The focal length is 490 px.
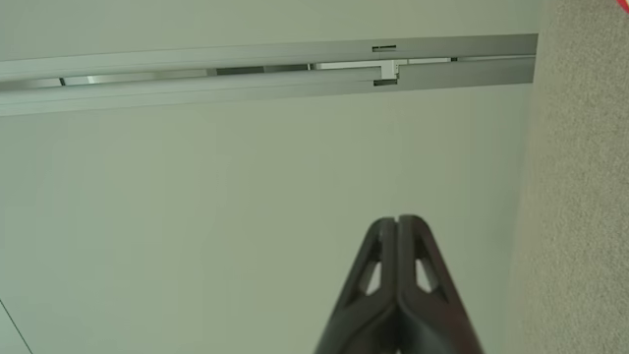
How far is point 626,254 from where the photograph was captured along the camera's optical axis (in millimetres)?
206

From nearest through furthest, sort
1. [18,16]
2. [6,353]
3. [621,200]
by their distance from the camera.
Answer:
[621,200], [18,16], [6,353]

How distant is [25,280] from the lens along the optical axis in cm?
80.8

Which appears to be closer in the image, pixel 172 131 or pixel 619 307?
pixel 619 307

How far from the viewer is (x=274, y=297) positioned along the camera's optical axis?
0.758 metres

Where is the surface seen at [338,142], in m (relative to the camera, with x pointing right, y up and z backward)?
(0.034, 0.046, -0.640)

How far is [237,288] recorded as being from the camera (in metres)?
0.761

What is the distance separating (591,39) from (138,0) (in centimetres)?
52.0

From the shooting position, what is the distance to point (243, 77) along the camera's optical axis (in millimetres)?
620

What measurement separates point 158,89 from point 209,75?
2.57 inches

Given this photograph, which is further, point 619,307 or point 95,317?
point 95,317

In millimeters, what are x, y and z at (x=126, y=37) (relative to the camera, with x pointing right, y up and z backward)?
(-222, 167, -619)

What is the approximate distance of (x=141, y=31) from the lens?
24.15 inches

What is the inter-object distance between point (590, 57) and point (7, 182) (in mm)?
755

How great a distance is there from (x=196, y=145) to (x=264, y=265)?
0.204m

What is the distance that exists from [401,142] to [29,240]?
0.568m

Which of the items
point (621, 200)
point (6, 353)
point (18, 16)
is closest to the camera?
point (621, 200)

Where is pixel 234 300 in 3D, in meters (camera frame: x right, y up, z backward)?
(-0.120, -0.191, -0.772)

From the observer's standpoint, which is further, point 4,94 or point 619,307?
point 4,94

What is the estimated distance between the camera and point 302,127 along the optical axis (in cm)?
63.8

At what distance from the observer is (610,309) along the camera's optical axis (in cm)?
22.0

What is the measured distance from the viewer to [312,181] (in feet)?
2.192

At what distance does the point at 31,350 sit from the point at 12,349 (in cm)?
3.6
